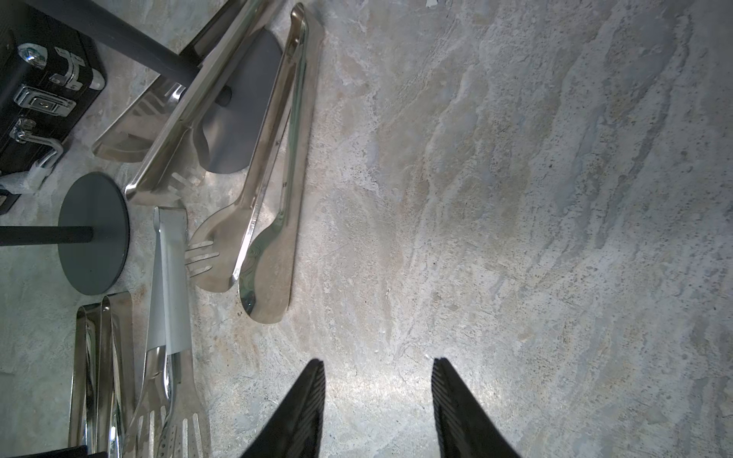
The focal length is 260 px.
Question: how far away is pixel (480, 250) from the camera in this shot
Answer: That's 18.1 centimeters.

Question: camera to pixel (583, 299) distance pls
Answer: The depth is 16.3 centimeters.

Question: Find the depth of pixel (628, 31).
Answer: Its depth is about 15.9 centimeters.

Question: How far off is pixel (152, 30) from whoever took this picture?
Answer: Roughly 29.4 centimeters.

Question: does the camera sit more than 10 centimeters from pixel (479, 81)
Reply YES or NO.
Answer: YES

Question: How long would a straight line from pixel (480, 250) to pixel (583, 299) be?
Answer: Roughly 6.6 centimeters.

